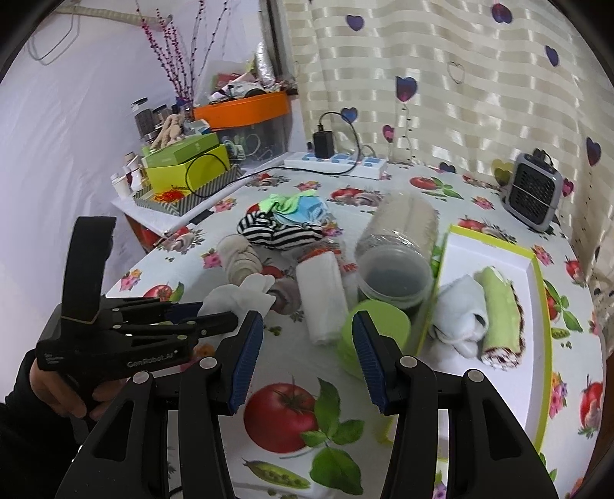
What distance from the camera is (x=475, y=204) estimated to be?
0.383 meters

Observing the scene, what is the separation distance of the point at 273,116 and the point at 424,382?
69.8 cm

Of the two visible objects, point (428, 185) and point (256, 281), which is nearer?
point (256, 281)

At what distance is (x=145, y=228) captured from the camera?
88.2 centimetres

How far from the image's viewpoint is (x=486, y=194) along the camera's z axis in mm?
411

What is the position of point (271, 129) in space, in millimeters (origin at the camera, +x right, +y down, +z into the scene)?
(-106, -399, 651)

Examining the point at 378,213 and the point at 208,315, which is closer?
the point at 208,315

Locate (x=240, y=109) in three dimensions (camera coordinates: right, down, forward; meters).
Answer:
(-0.168, -0.384, 0.510)

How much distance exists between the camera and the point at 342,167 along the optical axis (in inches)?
20.18

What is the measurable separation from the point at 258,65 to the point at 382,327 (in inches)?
29.90

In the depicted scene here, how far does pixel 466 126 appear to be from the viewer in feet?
1.252

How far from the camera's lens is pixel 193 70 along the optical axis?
59.3 centimetres

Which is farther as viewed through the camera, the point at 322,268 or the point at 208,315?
the point at 322,268

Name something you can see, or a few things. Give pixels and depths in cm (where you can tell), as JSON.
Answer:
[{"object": "clear jar", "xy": [403, 227]}, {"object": "grey heater", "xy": [533, 196]}, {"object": "green-rimmed white tray", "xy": [537, 346]}, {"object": "white cloth", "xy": [459, 319], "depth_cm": 16.3}, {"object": "power strip", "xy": [338, 163], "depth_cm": 51.6}, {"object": "green rolled cloth", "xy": [501, 307], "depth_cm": 16.4}]

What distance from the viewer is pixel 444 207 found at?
37.9 centimetres

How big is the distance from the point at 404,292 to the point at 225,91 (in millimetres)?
629

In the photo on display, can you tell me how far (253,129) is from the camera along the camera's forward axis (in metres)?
0.606

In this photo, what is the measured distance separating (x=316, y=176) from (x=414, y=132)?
27.1 cm
